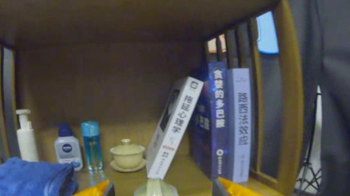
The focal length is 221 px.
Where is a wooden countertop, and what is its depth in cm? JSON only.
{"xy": [200, 178], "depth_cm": 42.2}
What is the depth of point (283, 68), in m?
0.311
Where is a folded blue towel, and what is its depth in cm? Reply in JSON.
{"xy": [24, 185], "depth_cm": 27.1}
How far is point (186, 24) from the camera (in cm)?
43.7
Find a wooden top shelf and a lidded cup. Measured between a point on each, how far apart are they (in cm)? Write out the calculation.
Wooden top shelf: at (112, 7), depth ≈ 32.4 cm
Lidded cup: at (127, 154), depth ≈ 45.7 cm
Gap in the image plane ≈ 30.8 cm
Depth gap = 45.7 − 32.4 = 13.3 cm
Straight-line distance = √(gap in the image plane² + depth gap²) = √(30.8² + 13.3²) = 33.5 cm
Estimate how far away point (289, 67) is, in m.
0.300
